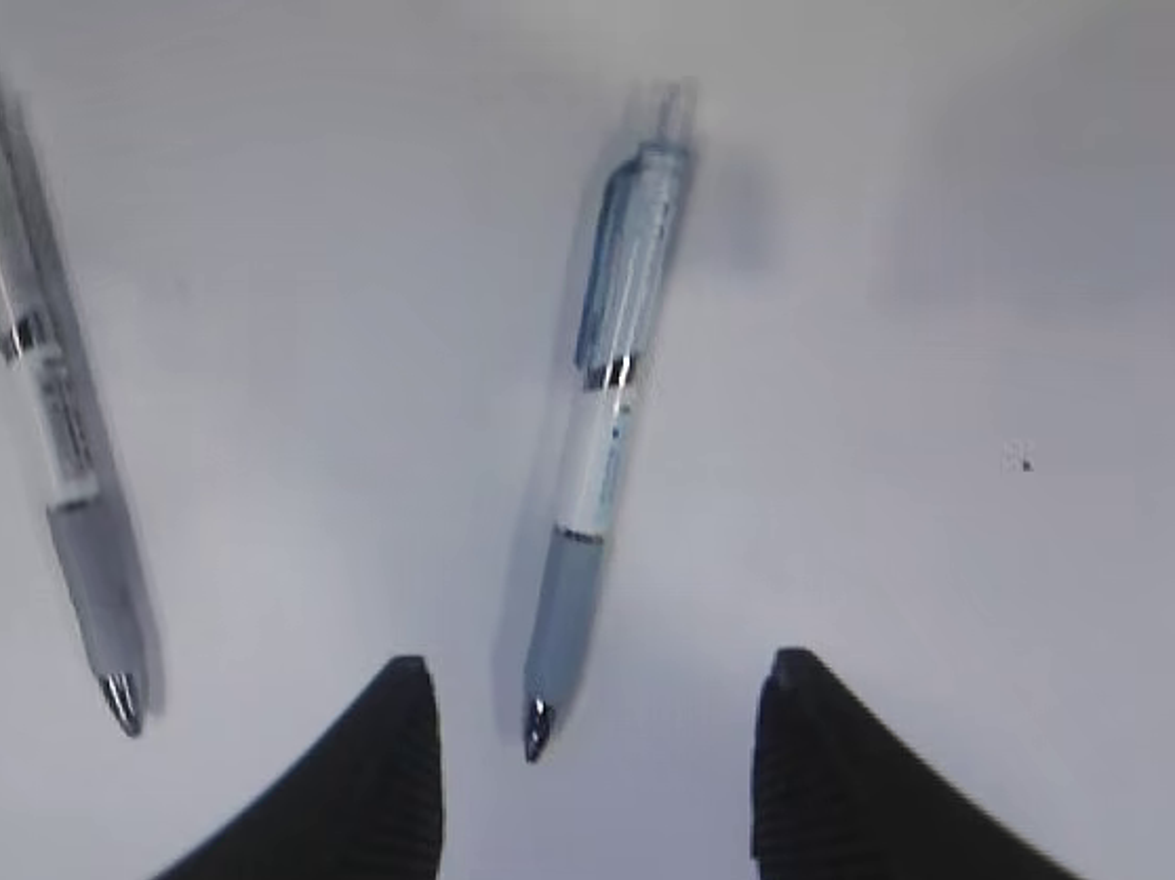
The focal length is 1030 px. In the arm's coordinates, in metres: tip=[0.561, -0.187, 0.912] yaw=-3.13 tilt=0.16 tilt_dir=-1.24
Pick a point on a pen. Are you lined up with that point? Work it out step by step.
Pen: pixel (645, 190)
Going straight down, the gripper lands at: (605, 444)
Offset right in the image ≈ 0.009 m
Offset up in the image ≈ 0.053 m
Image right, in the arm's axes = (cos(yaw), sin(yaw)) = (cos(-3.13), sin(-3.13)) = (-1.000, -0.012)
Image up, in the arm's axes = (-sin(yaw), cos(yaw)) = (0.012, -1.000)
Move = offset right × image right + offset up × image up = 0.009 × (-1.000, -0.012) + 0.053 × (0.012, -1.000) = (-0.008, -0.053) m
Goal = tip + move = (0.561, -0.187) + (-0.008, -0.053) = (0.553, -0.240) m
Length of the move = √((-0.008)² + (-0.053)²) = 0.054 m
Lined up (within 0.02 m)? 0.054 ≥ 0.02, so no
